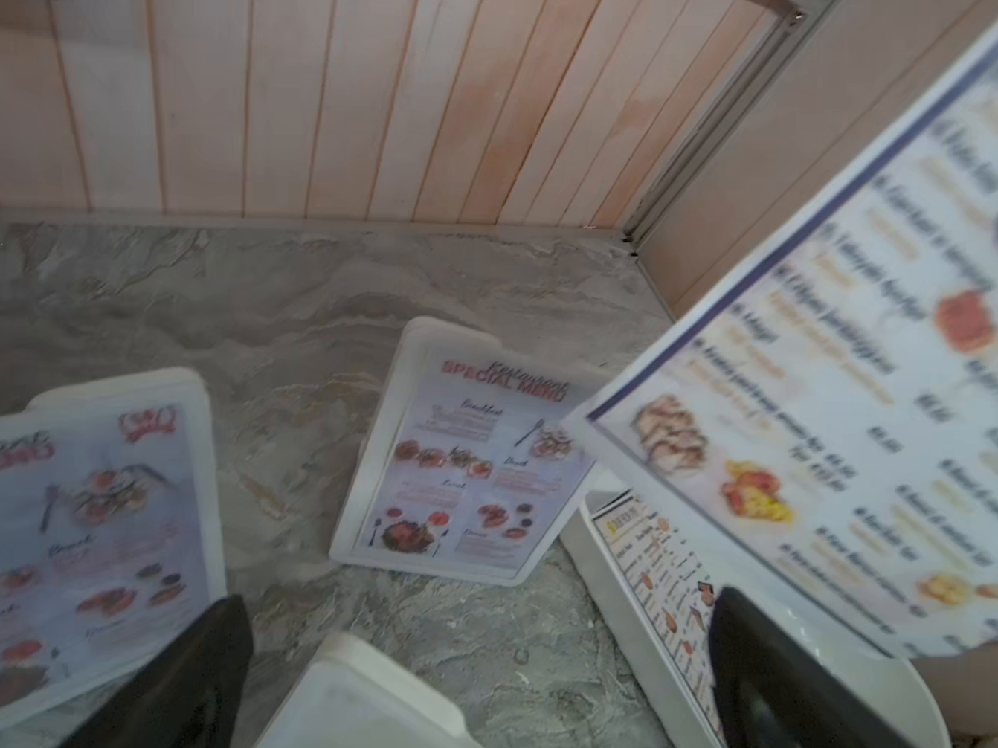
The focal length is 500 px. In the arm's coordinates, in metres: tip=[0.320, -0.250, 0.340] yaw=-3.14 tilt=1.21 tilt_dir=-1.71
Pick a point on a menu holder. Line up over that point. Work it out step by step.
Menu holder: pixel (465, 467)
Going straight down, the gripper lands at: (357, 697)
Error right in the image ≈ 0.068 m
Error up in the image ≈ 0.133 m
Image right, in the arm's axes = (cos(yaw), sin(yaw)) = (cos(-3.14), sin(-3.14)) = (-1.000, -0.002)
Image up, in the arm's axes = (-sin(yaw), cos(yaw)) = (0.002, -1.000)
Move = error right · image right + error up · image up = 0.068 · (-1.000, -0.002) + 0.133 · (0.002, -1.000) = (-0.068, -0.133) m
Goal = tip + move = (0.320, -0.250) + (-0.068, -0.133) = (0.252, -0.383) m
Distance to move = √((-0.068)² + (-0.133)²) = 0.149 m
Lined up to begin with (within 0.02 m)? 0.149 ≥ 0.02, so no
